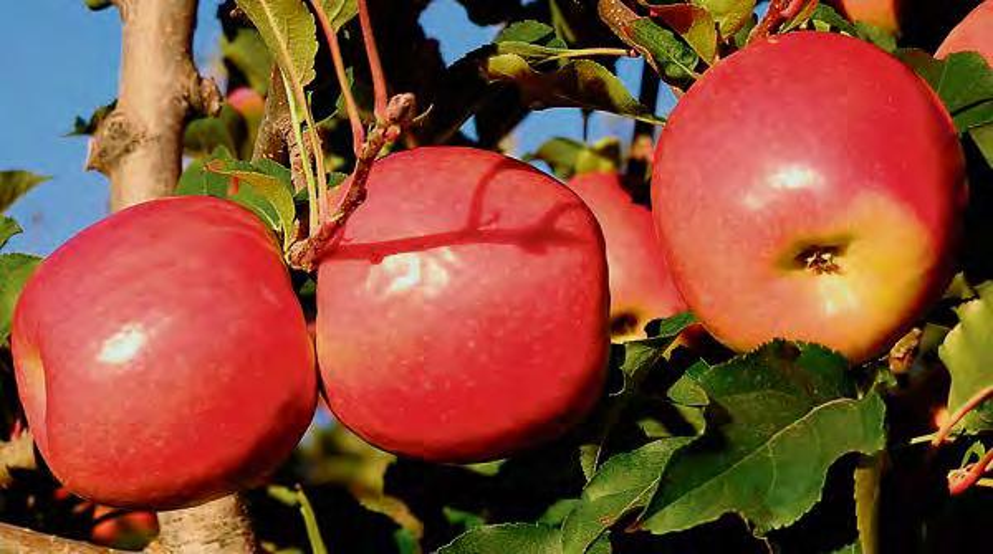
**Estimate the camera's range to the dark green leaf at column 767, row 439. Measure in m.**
0.508 meters.

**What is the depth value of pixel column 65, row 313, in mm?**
540 millimeters.

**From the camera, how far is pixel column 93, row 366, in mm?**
529 millimeters.

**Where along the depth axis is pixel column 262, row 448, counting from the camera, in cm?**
54.0 centimeters.

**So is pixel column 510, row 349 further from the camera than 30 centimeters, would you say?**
Yep.

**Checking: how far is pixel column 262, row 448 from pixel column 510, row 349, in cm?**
6.9 centimeters.

